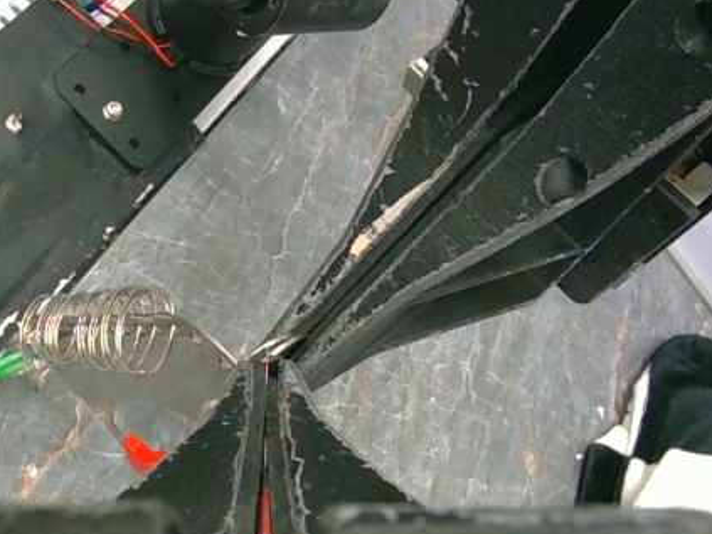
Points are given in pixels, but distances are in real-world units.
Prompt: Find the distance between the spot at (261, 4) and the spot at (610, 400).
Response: Approximately 44.4 centimeters.

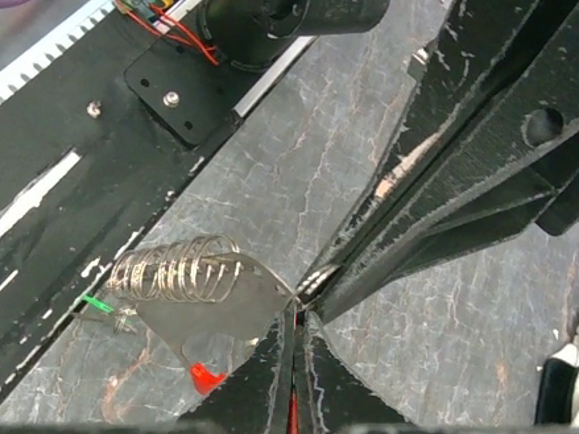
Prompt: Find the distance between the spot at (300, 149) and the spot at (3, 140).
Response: Approximately 21.4 centimeters.

